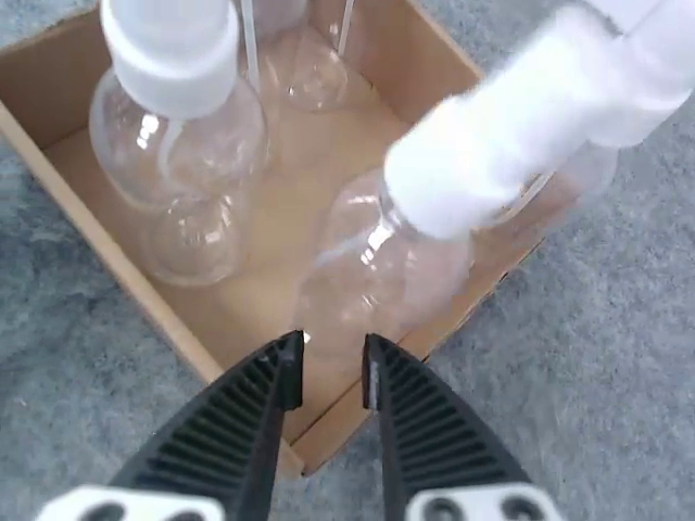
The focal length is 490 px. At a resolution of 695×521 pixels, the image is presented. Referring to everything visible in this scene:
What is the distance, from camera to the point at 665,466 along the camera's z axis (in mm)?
230

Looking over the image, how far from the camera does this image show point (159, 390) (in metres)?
0.18

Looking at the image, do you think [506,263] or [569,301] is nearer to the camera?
[506,263]

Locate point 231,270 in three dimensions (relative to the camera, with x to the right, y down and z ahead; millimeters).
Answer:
(-54, 4, 208)

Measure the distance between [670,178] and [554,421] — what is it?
0.581 feet

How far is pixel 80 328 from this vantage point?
181mm

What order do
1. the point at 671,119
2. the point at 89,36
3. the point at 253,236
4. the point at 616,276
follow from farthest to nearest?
the point at 671,119 → the point at 616,276 → the point at 253,236 → the point at 89,36

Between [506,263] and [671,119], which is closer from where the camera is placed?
[506,263]

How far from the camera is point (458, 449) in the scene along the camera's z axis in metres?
0.09

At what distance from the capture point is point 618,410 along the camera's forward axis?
0.764 ft

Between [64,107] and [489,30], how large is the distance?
23.7cm

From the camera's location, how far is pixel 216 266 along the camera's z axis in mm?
205

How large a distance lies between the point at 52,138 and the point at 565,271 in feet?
0.80

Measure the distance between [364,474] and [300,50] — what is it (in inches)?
7.81

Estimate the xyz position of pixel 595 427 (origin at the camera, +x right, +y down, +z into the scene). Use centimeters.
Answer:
(11.0, 7.7, 22.7)

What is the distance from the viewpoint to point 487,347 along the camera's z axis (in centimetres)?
22.5

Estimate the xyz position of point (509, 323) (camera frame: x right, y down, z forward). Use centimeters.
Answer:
(7.2, 3.0, 23.3)

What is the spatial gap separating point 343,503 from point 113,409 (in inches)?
3.61

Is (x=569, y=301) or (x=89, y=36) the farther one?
(x=569, y=301)

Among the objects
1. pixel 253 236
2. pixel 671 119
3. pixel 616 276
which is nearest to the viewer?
pixel 253 236

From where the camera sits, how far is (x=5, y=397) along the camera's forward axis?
0.546 feet

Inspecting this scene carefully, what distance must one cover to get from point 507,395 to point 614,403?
5.7cm

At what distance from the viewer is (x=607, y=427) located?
0.751ft
